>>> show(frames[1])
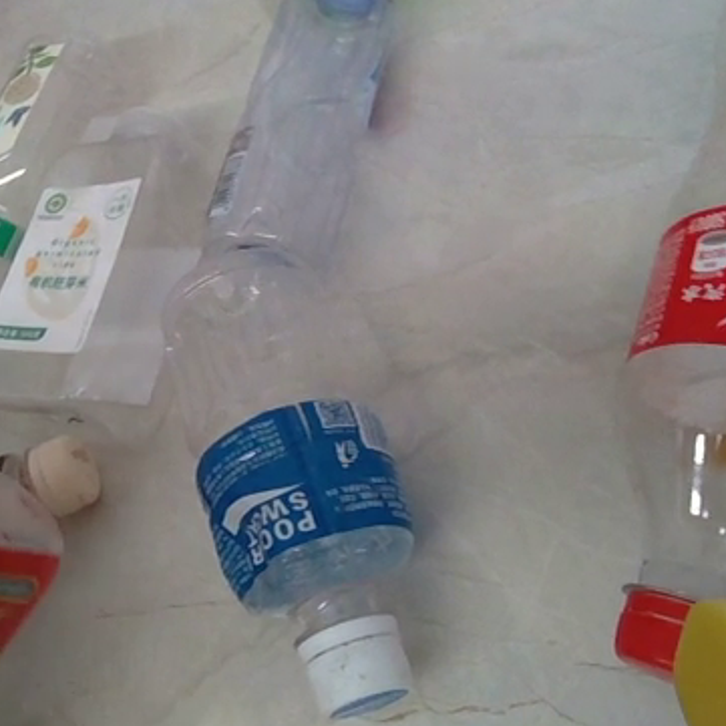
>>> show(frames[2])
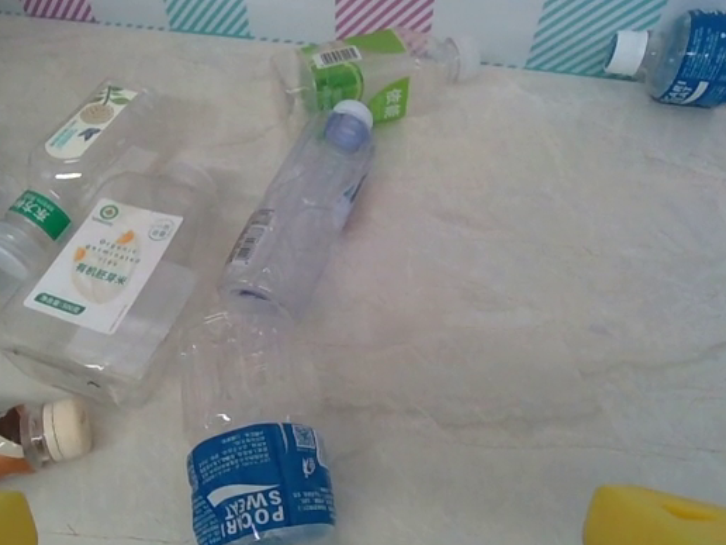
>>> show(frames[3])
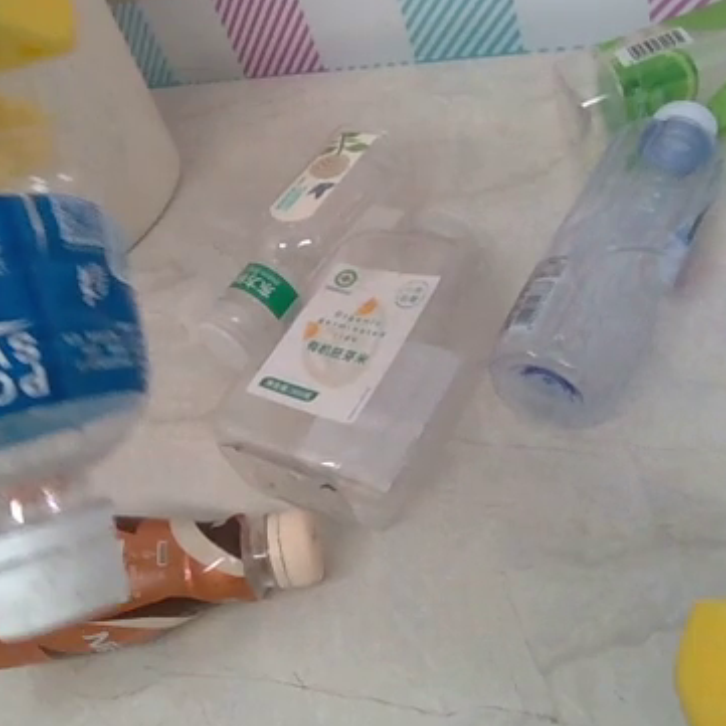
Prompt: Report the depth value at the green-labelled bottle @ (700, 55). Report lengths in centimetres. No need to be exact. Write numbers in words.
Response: Thirty-nine centimetres.

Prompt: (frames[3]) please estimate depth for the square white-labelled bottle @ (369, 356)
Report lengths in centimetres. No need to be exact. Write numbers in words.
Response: Thirty-five centimetres.

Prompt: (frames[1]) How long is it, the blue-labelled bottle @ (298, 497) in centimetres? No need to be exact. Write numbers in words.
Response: Seventeen centimetres.

